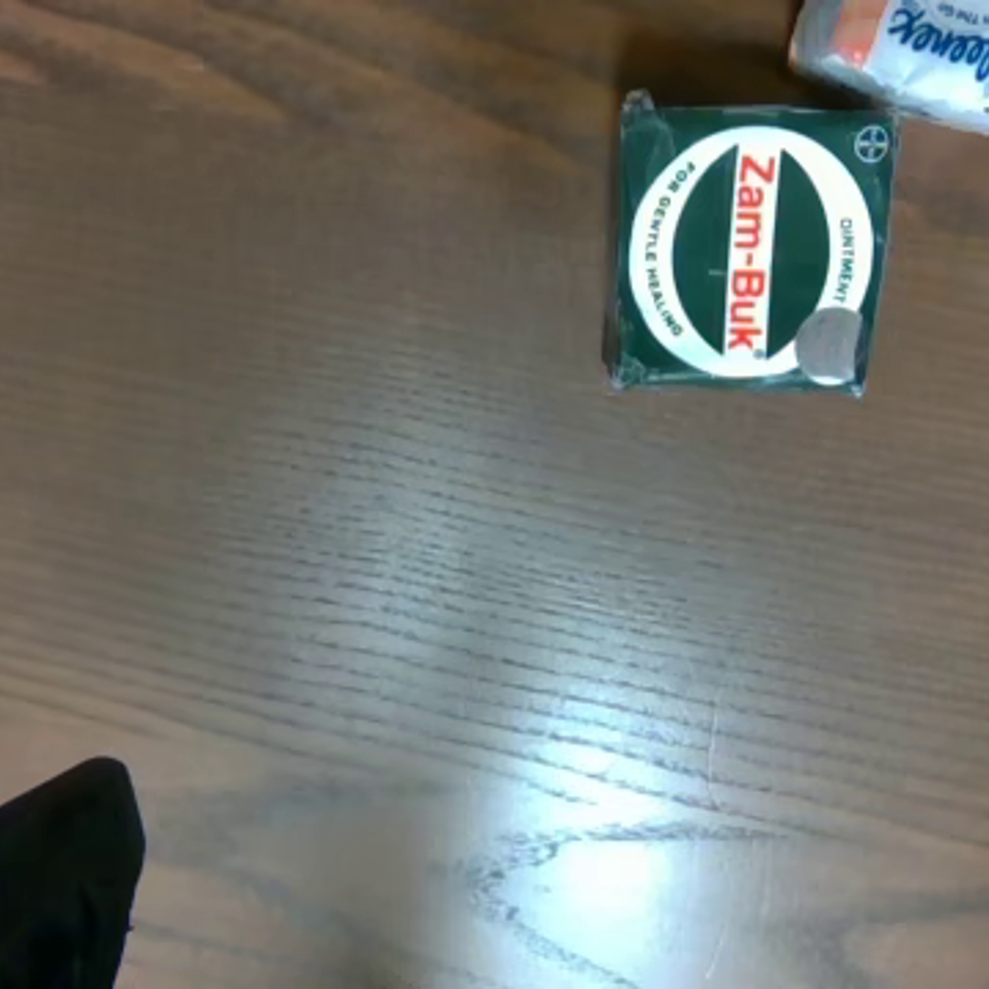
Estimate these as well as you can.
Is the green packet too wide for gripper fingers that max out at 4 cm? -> yep
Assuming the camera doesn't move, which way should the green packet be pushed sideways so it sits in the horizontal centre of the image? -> left
